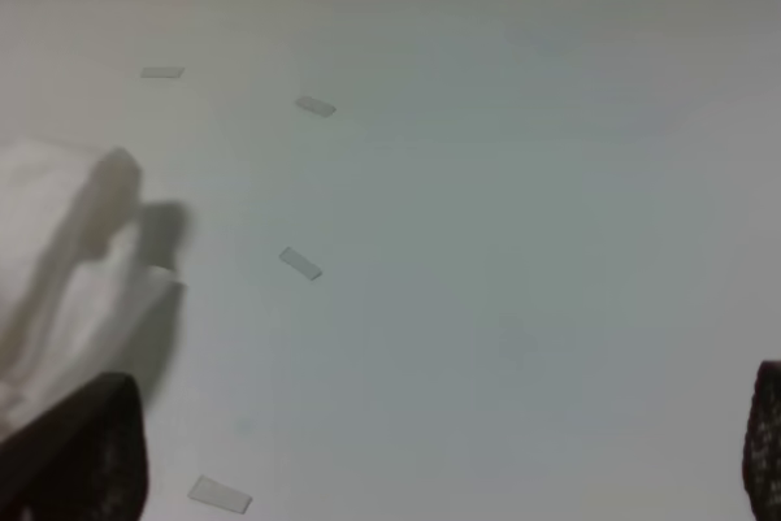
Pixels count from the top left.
In the direction the fingers point, how far is the white fabric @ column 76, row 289 ahead of the jaws? Roughly is fine. -> Still 25 cm.
gripper has to go right for the white fabric? Return a boolean. -> False
